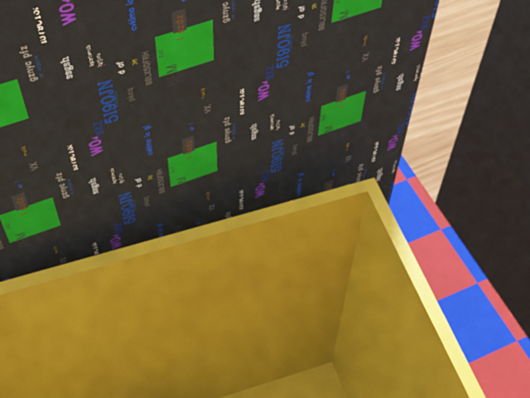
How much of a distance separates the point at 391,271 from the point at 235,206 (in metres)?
0.073

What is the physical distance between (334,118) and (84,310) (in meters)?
0.127

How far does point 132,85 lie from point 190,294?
0.116 meters

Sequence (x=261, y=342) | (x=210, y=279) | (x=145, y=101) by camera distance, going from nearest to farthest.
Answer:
(x=145, y=101), (x=210, y=279), (x=261, y=342)

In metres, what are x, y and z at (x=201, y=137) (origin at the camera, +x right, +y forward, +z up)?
(-0.024, 0.343, 0.023)

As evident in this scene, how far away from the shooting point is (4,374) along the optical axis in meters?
0.390

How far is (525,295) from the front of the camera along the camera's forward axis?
1030mm

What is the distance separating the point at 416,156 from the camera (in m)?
1.649

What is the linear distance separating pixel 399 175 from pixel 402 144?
174mm

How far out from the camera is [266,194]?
1.295 feet

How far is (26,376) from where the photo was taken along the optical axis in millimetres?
398

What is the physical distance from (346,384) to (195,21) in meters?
0.258

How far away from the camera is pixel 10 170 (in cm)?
31.1

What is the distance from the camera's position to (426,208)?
1.868 feet

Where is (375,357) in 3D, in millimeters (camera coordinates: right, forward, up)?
(51, 421, -73)

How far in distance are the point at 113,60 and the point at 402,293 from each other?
148 millimetres

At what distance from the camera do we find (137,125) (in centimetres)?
32.1

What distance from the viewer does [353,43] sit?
0.337 m

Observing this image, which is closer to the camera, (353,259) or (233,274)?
(233,274)

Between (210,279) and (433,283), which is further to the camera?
(433,283)

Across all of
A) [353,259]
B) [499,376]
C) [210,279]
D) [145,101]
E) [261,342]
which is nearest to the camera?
[145,101]

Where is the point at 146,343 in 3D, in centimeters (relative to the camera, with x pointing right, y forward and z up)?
(-5.3, 41.2, -6.5)
